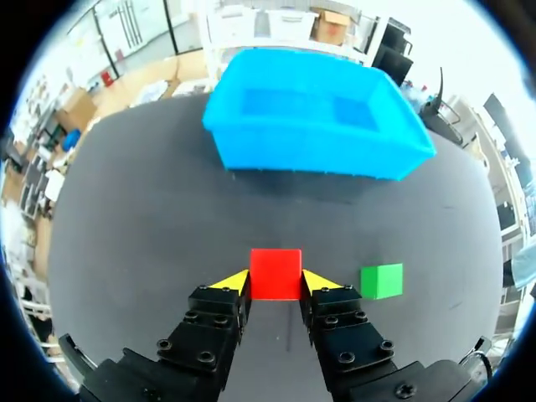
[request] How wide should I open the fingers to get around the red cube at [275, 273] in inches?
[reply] 1.3 in
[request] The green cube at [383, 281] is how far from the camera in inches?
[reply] 4.7 in
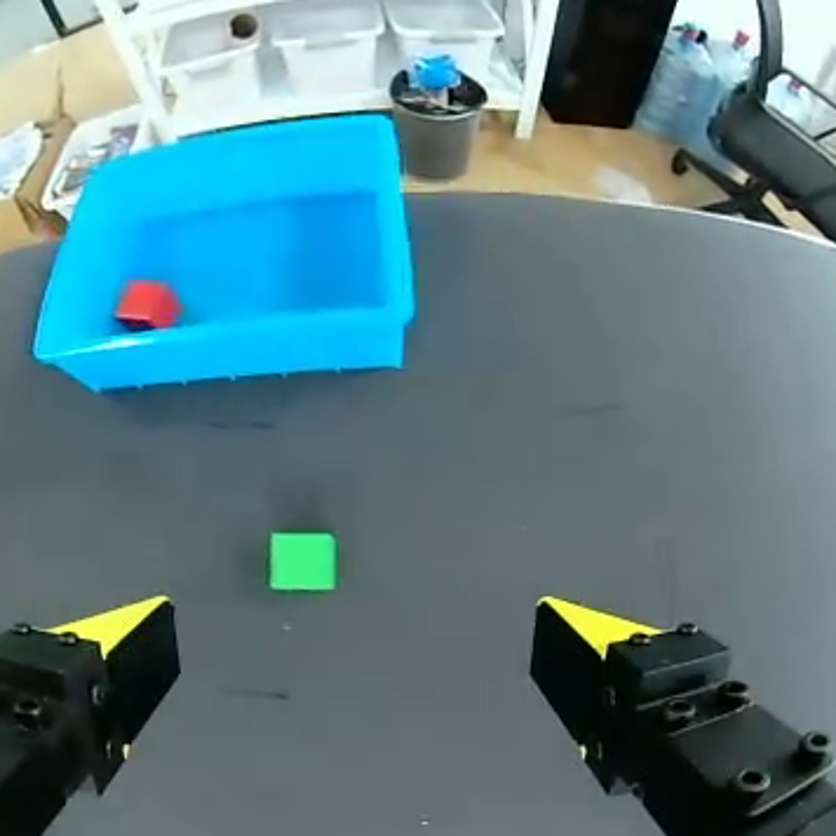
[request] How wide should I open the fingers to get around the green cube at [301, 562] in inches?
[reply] 1.4 in
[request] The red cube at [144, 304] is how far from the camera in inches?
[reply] 11.5 in
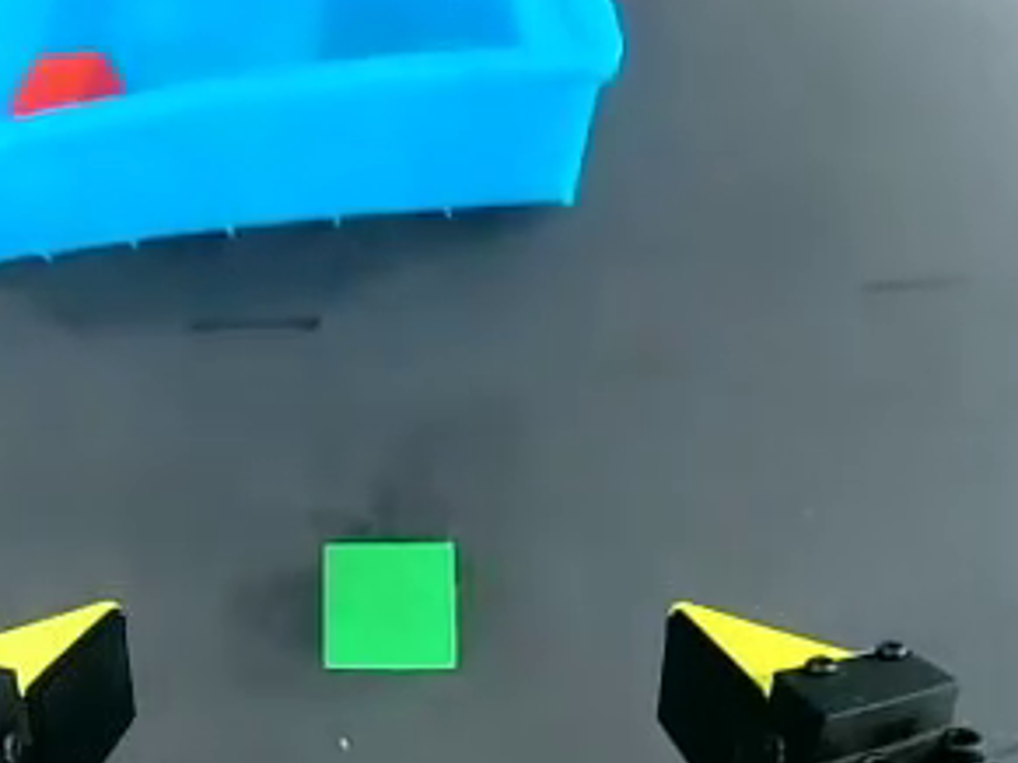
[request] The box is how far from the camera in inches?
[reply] 6.9 in
